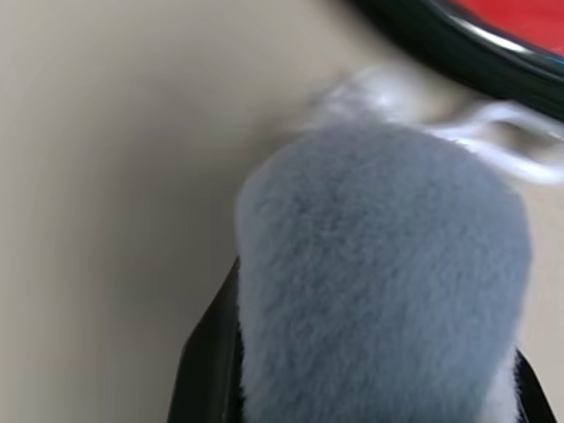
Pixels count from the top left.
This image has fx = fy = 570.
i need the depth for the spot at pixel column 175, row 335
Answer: I'd estimate 15.3 centimeters.
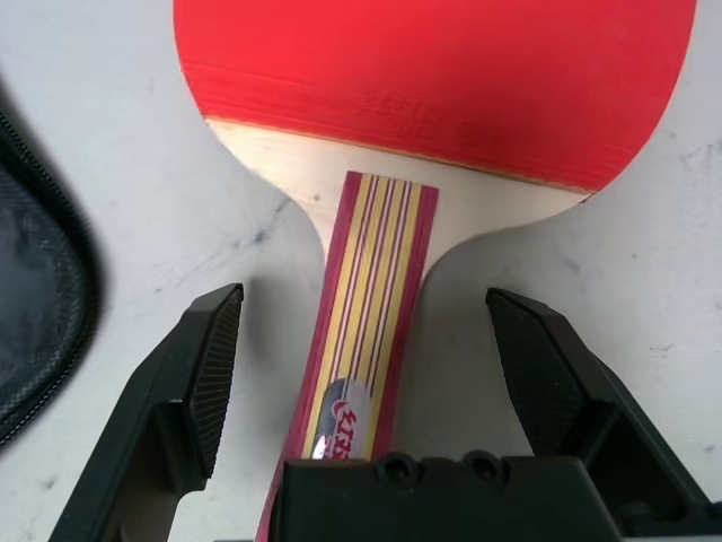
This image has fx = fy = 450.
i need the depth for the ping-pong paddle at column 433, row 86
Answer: I'd estimate 13.1 centimeters.
